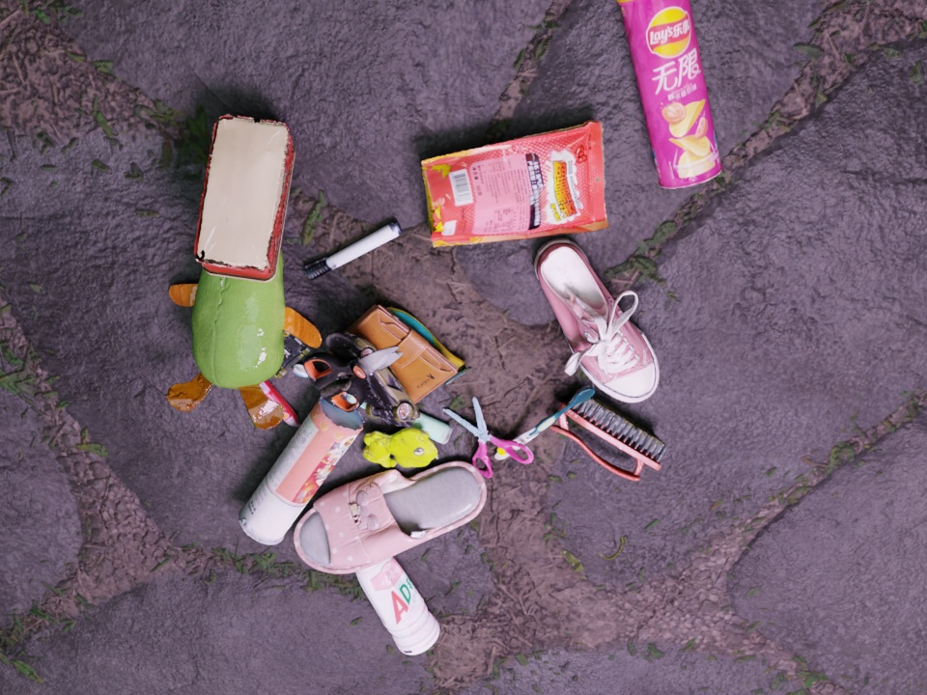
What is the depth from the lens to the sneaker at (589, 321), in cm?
105.9
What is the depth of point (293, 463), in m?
1.133
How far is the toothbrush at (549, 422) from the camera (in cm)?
112.7
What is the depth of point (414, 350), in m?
1.081
